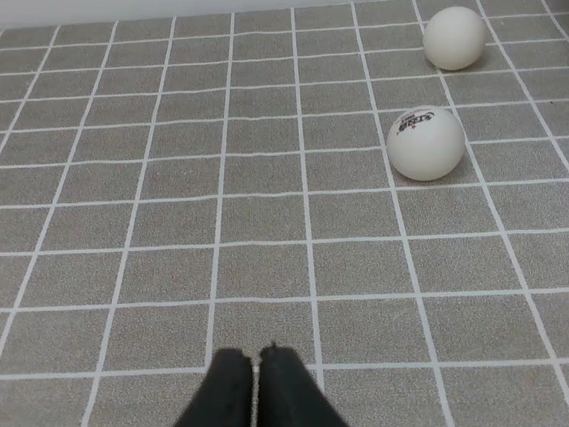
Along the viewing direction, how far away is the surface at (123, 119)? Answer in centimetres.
I'd estimate 43.6 cm.
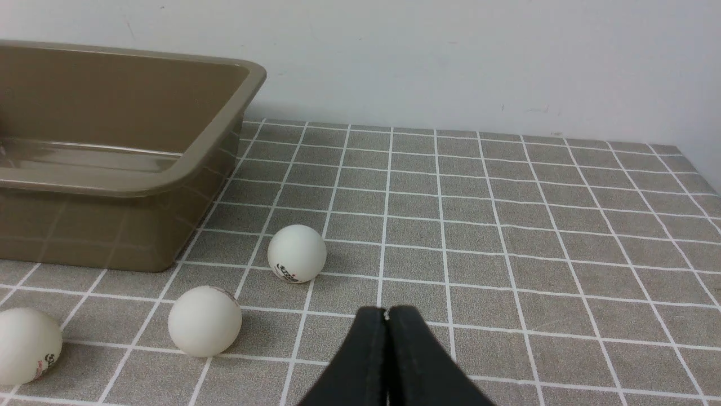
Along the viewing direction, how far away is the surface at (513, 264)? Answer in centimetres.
I'd estimate 38.9 cm.
